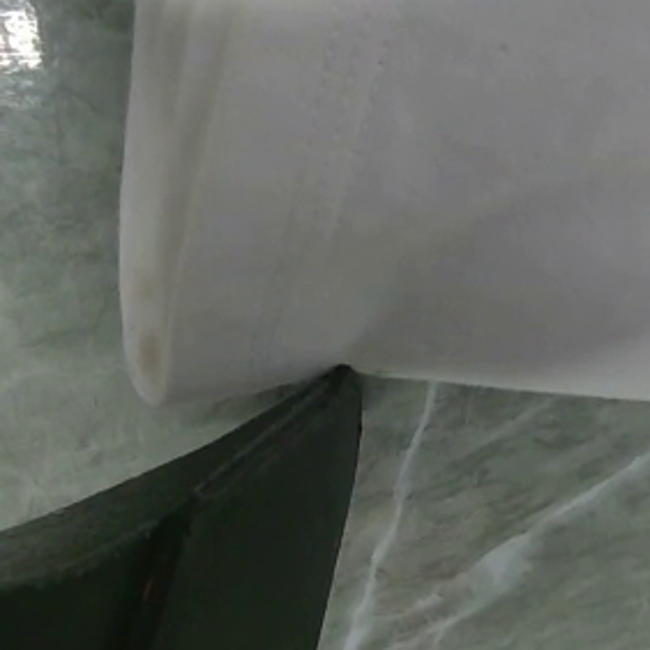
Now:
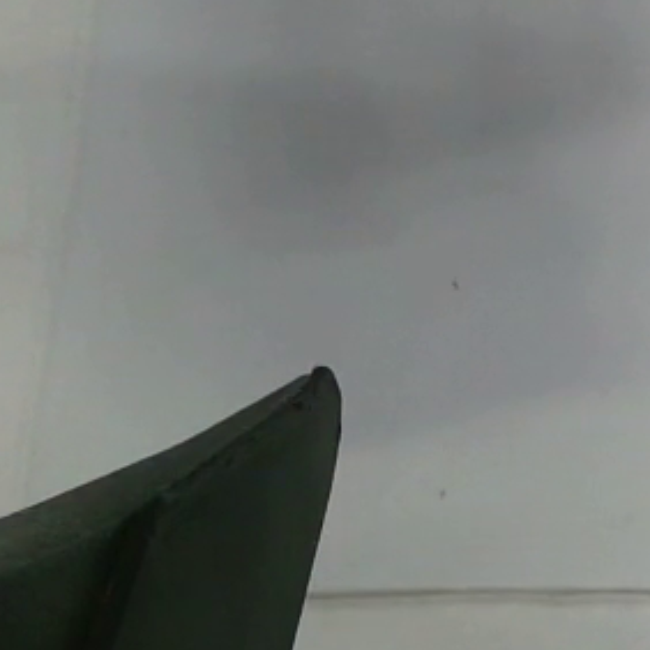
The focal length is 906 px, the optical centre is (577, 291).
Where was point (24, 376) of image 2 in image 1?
hidden
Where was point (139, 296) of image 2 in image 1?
hidden
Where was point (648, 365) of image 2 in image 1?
out of view
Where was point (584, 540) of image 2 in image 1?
out of view
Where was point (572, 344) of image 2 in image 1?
out of view
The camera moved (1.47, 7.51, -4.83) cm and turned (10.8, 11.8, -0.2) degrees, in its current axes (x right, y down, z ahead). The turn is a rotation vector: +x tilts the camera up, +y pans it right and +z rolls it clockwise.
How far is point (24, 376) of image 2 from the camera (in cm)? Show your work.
Same point in image 1: hidden, so can't triangulate
Depth by eye ≈ 19.1 cm
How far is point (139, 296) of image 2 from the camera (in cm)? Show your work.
Same point in image 1: hidden, so can't triangulate
Depth by eye ≈ 19.5 cm
